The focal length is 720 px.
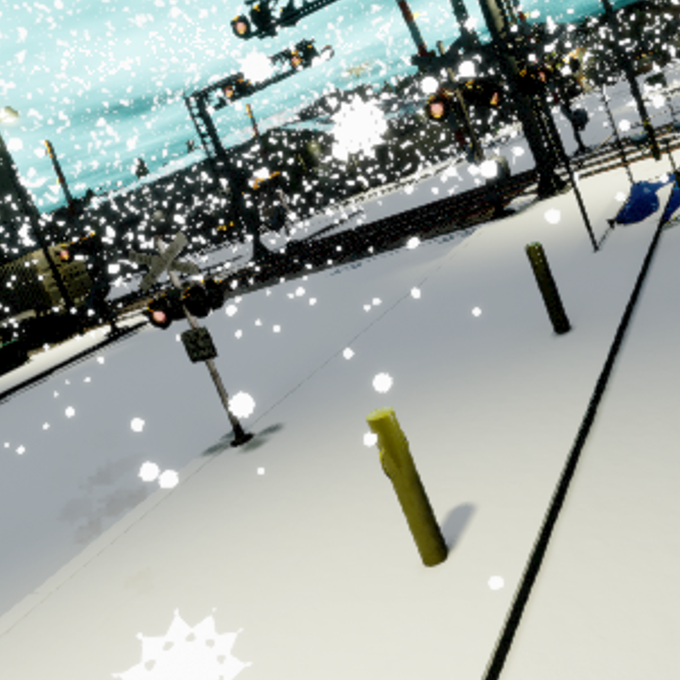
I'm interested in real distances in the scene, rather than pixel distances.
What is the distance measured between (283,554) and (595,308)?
5113 mm

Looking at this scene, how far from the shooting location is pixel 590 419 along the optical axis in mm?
6697

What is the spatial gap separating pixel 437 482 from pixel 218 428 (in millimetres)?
6083

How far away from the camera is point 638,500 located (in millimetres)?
5324

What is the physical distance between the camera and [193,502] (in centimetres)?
859

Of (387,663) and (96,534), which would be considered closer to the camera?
(387,663)

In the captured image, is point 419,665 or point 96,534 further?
point 96,534

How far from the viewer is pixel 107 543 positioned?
8.41 metres

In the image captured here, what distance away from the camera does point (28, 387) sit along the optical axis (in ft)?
81.6

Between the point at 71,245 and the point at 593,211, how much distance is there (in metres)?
20.7

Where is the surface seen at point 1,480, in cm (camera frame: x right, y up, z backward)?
(-608, -240, -1449)

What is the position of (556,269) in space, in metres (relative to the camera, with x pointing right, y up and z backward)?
(3.68, 1.21, -11.80)

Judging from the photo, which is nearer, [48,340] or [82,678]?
[82,678]

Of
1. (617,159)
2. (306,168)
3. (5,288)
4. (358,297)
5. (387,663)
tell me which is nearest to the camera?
(387,663)

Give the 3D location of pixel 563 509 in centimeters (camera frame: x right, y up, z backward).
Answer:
(173, -126, -563)

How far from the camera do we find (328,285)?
21.5 m

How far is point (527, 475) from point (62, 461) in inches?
403

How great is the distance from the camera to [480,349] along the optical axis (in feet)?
31.3

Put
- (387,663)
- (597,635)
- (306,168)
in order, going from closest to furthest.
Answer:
(597,635) → (387,663) → (306,168)

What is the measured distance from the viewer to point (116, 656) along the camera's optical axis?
6.17m

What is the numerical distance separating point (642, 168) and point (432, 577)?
53.2 feet

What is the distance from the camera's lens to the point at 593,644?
14.1ft

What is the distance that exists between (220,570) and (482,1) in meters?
17.0
